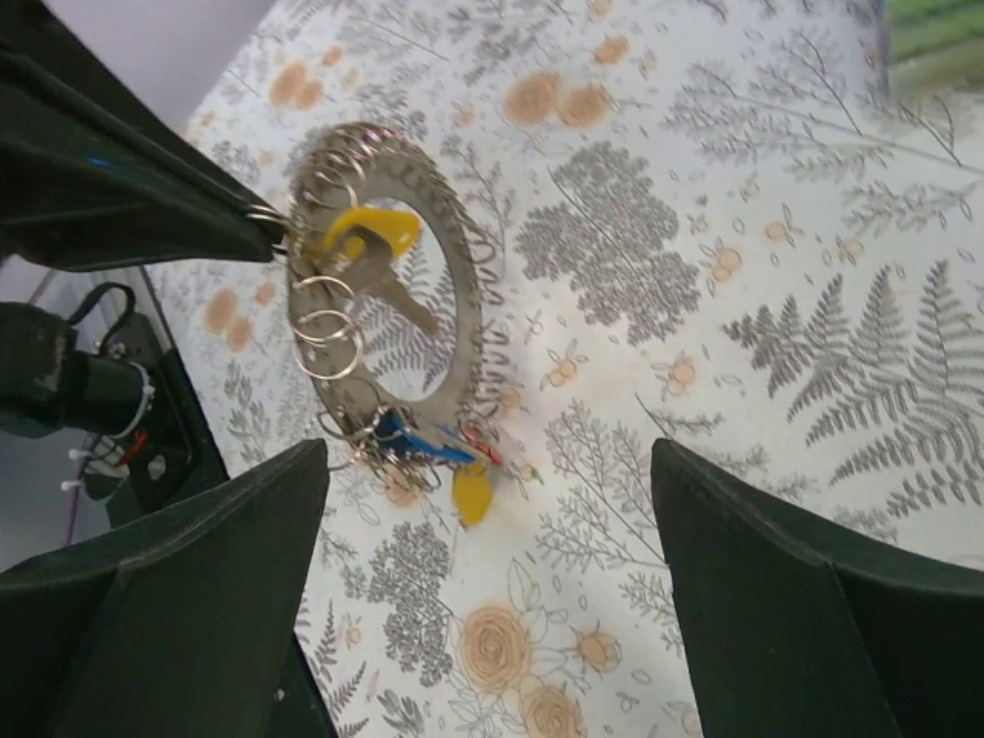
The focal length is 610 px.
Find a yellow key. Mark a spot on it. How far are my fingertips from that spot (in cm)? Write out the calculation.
Where the fingertips would meet: pixel (486, 453), depth ~ 14.9 cm
Yellow key: pixel (472, 485), depth ~ 32.4 cm
Ahead = object depth - fingertip depth = 32.4 - 14.9 = 17.5 cm
Right of the fingertips ~ -0.9 cm
Down from the fingertips ~ 3.9 cm
Total distance = sqrt(ahead**2 + right**2 + down**2) = sqrt(17.5**2 + (-0.9)**2 + 3.9**2) = 18.0 cm
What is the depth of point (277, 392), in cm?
43.5
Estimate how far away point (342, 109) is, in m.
0.492
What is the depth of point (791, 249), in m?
0.278
